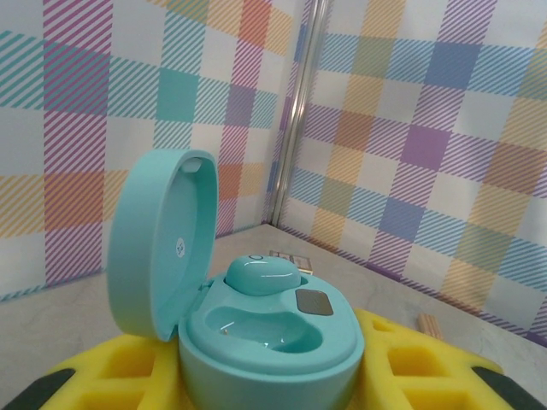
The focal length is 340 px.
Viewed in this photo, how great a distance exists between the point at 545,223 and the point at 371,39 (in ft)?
1.77

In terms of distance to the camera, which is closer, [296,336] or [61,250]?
[296,336]

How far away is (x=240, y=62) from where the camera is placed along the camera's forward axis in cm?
70.7

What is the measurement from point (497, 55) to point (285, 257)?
58.7cm

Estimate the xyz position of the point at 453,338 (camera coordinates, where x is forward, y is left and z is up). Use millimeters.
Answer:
(576, -320, -230)

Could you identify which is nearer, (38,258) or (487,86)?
(38,258)

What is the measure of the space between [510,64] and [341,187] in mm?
432

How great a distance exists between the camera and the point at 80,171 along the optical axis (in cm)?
50.8

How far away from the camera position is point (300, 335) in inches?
2.80

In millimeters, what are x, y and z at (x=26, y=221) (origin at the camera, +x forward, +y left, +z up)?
(468, 341, -22)

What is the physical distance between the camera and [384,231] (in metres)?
0.83

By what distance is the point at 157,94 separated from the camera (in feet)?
1.88

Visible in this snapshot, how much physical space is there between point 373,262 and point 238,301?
0.84 meters

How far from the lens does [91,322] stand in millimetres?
446

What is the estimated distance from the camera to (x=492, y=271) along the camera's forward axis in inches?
27.86

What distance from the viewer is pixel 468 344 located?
0.57 m

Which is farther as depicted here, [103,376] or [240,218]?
[240,218]
